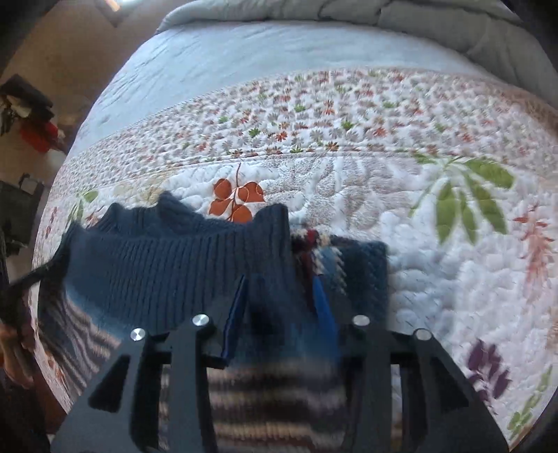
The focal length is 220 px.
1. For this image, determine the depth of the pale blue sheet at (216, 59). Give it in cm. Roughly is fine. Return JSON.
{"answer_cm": 35}
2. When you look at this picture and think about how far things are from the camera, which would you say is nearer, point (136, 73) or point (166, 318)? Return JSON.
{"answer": "point (166, 318)"}
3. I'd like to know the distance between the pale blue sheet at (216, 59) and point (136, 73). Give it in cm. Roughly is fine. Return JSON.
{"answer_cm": 47}
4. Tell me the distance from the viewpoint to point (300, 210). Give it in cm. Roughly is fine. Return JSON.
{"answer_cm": 17}
